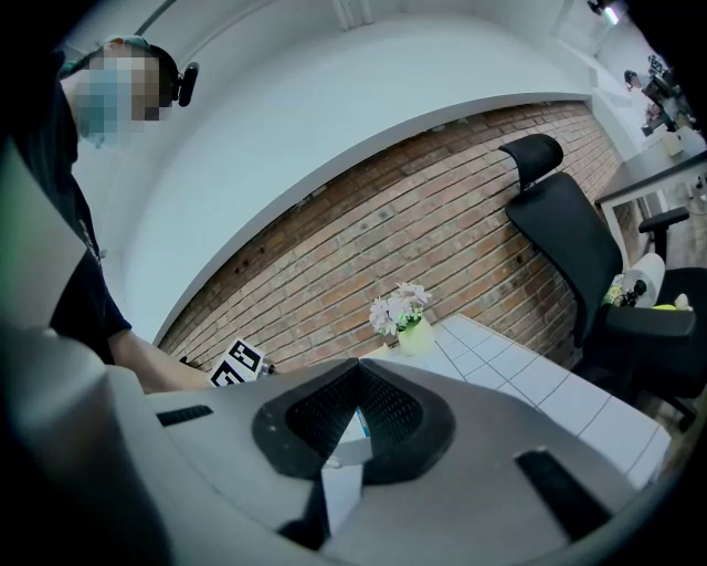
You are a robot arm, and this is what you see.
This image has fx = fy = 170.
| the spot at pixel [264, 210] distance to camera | 57cm. |
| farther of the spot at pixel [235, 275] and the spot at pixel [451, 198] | The spot at pixel [235, 275]. |
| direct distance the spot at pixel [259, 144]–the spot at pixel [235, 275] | 64cm. |
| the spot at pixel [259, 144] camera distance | 55cm. |
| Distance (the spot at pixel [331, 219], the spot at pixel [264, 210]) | 27cm. |
